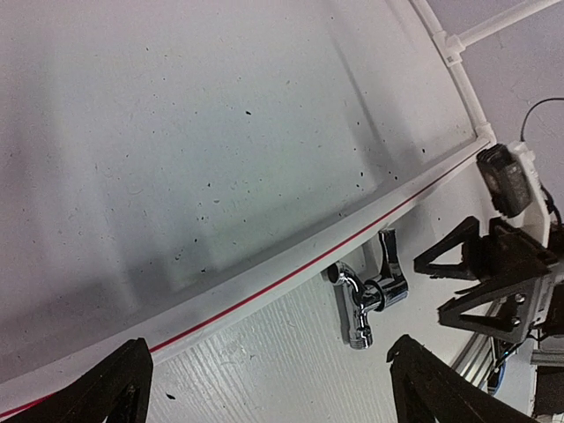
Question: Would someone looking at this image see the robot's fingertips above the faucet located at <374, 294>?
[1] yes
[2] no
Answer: 2

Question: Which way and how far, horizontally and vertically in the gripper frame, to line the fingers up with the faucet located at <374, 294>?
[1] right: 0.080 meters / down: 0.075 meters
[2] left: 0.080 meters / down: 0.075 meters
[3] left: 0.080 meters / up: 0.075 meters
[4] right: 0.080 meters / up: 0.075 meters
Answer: 1

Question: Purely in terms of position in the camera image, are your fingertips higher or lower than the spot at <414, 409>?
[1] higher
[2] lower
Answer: 1

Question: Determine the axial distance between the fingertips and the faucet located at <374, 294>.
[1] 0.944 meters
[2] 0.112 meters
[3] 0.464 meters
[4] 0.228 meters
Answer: 2

